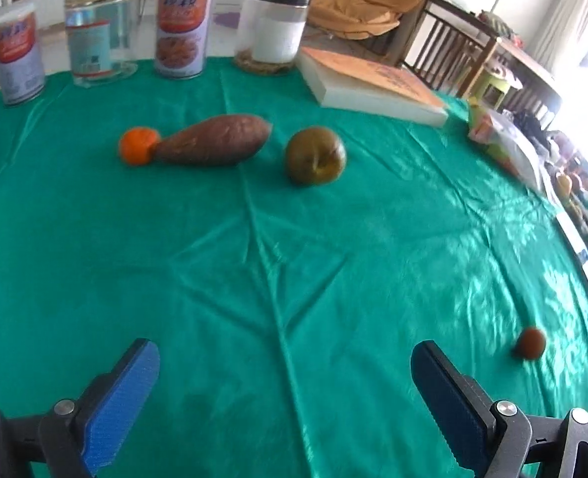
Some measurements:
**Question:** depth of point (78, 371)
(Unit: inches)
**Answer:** 5.1 inches

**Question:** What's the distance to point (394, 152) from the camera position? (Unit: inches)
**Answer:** 12.9 inches

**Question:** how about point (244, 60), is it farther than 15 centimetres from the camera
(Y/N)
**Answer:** Y

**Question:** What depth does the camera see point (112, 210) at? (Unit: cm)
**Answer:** 19.4 centimetres

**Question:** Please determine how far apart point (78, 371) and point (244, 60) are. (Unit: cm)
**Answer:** 38.7 centimetres

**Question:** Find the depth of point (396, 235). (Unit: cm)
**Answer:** 25.0 centimetres

